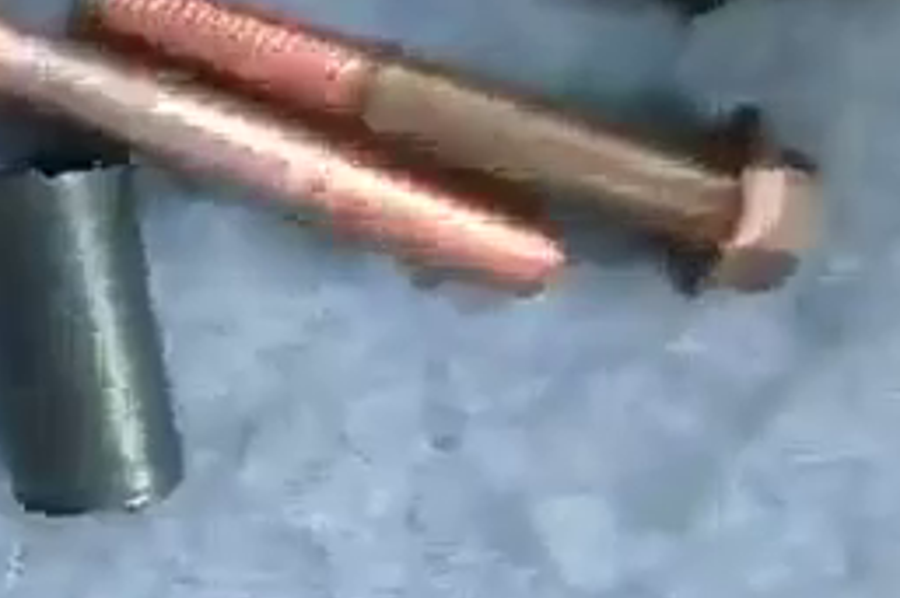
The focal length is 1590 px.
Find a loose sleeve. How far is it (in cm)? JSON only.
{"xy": [68, 330], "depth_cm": 16.8}
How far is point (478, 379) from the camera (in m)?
0.185
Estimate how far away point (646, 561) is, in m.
0.191
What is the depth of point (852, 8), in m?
0.175
